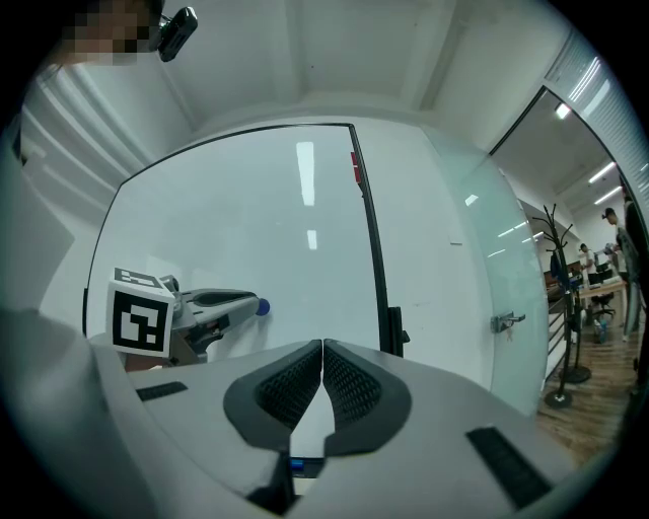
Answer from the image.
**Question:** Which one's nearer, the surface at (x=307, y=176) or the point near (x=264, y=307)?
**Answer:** point near (x=264, y=307)

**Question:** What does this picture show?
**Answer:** A wide-angle view over a gripper's grey fingers shows a black-framed whiteboard, a second device with a black-and-white marker cube, and an office through a doorway.

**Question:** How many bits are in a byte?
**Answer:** Eight bits.

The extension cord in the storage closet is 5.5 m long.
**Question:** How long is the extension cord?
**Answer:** The extension cord is 5.5 m long.

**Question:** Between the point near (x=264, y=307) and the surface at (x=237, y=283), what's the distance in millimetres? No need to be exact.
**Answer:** 77

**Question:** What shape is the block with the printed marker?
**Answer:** A cube.

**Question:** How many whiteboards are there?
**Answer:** There is one whiteboard.

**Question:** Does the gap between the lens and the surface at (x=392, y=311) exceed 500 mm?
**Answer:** No

